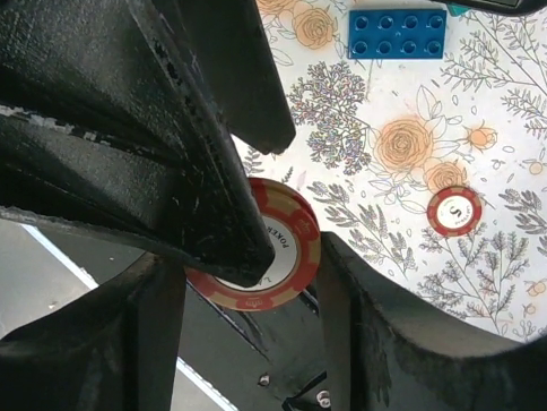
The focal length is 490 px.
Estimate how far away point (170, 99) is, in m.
0.093
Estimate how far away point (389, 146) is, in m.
0.359
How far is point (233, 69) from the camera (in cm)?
17.4
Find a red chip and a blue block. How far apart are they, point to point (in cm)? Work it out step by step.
Red chip: pixel (453, 206), depth ~ 36.6 cm
Blue block: pixel (393, 34), depth ~ 32.6 cm
Difference across the image ~ 13.0 cm
Depth difference = 36.6 - 32.6 = 4.0 cm
Total distance = sqrt(difference across the image**2 + depth difference**2) = sqrt(13.0**2 + 4.0**2) = 13.6 cm
